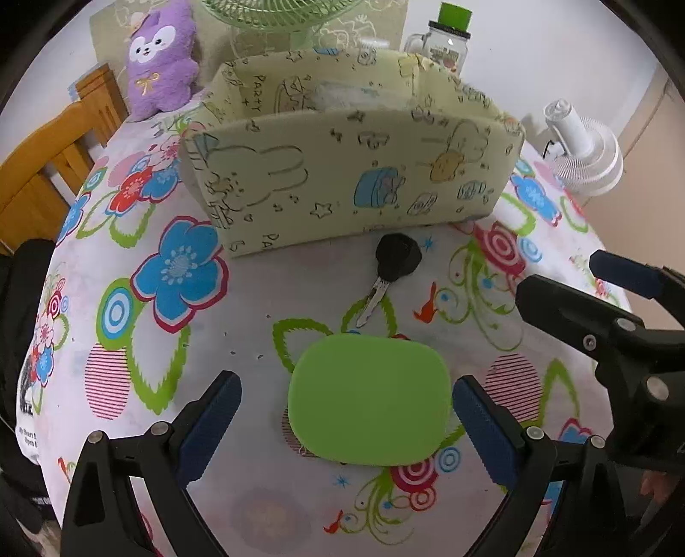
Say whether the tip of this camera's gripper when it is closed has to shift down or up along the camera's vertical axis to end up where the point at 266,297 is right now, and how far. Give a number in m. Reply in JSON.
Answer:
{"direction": "up", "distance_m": 0.036}

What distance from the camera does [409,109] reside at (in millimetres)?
96

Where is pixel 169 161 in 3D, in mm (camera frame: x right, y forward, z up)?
(-193, 212, 152)

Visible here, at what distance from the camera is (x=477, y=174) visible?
0.455ft

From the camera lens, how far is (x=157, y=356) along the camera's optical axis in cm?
13.6

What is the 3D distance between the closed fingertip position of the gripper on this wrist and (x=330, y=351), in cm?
1.5

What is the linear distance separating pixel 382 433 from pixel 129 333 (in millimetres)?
180

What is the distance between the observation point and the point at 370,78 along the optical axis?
183 mm

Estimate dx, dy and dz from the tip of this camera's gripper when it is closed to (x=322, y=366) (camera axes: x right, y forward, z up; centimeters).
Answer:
(-1.2, 0.8, -0.2)

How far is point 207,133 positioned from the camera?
3.23 inches

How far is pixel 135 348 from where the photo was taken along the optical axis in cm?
13.6

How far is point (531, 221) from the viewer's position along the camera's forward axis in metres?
0.216

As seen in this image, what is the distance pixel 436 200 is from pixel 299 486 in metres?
0.193

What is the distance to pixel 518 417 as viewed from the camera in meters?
0.139

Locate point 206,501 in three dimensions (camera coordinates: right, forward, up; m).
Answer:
(-0.082, 0.105, -0.120)

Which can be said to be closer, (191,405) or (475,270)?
(191,405)

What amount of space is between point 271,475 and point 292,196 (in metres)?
0.152

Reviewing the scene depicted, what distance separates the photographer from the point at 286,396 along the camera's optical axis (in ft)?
0.451

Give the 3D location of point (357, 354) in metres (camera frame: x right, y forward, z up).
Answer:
(0.007, 0.143, -0.031)

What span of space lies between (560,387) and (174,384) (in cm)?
27.8

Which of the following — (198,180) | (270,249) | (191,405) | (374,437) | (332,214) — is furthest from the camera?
(270,249)

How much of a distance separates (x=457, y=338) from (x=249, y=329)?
5.15 inches

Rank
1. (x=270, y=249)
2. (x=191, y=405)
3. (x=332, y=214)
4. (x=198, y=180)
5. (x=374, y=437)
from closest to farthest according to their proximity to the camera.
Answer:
(x=191, y=405)
(x=198, y=180)
(x=374, y=437)
(x=332, y=214)
(x=270, y=249)

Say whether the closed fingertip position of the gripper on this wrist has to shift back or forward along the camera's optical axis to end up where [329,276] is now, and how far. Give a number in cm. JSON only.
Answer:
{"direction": "forward", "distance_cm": 3.9}

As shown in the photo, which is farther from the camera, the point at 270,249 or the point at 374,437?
the point at 270,249

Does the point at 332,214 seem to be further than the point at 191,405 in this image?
Yes

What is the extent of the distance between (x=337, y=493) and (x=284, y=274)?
138 millimetres
